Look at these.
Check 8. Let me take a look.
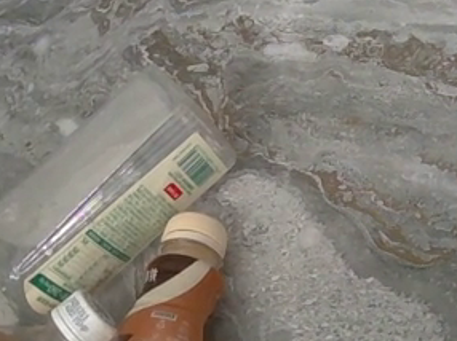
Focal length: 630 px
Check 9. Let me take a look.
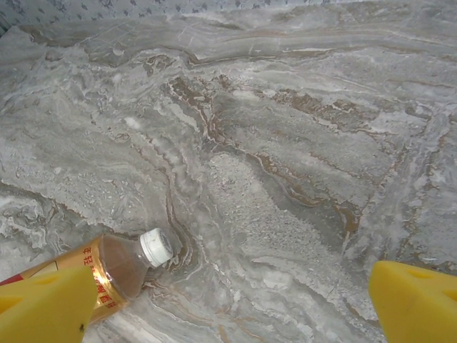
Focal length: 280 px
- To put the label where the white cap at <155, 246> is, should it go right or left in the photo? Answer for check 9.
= right
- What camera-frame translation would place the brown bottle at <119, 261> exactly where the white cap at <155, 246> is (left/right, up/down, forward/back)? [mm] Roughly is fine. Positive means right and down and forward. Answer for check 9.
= 28, -11, 7
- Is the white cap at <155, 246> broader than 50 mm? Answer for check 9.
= no
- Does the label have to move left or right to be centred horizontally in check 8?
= right
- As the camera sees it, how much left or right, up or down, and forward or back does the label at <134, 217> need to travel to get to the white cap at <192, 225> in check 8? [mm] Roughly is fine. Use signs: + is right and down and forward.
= 31, 3, -16
